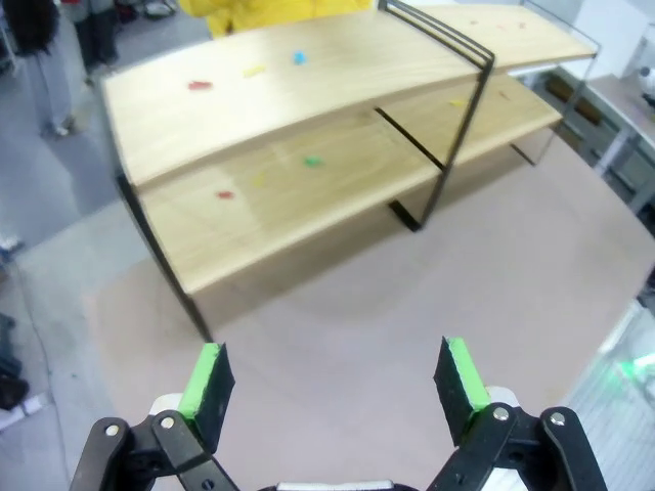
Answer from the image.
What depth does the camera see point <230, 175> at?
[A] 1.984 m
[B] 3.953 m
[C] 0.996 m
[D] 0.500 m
D

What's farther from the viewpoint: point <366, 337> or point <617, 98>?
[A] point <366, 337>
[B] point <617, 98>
B

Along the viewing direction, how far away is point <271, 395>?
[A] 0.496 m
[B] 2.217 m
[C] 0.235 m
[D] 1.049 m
A

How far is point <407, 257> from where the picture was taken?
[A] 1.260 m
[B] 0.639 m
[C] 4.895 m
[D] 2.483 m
B

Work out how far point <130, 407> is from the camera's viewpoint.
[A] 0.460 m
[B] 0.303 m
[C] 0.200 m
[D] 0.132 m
A

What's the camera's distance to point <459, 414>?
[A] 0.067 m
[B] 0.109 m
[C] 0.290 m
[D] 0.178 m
B

